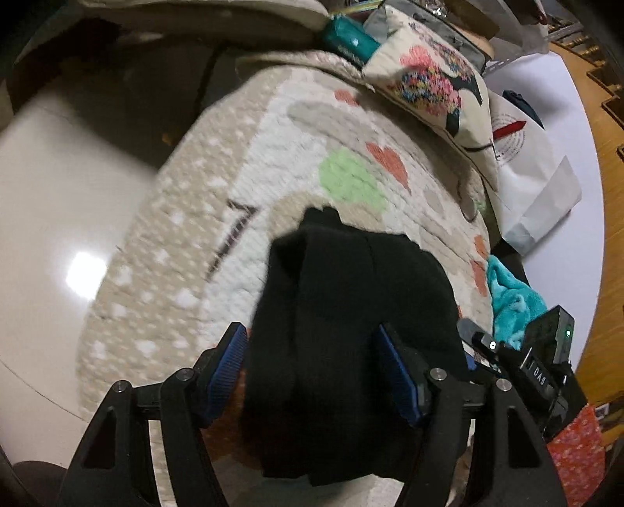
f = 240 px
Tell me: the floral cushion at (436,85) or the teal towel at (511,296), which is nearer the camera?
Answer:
floral cushion
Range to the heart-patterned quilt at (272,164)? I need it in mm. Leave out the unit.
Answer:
188
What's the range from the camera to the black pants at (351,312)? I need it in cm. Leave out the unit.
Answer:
13.2
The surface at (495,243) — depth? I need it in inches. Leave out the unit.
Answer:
22.3
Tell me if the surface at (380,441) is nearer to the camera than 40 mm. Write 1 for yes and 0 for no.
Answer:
0
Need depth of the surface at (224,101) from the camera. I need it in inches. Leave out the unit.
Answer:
9.1
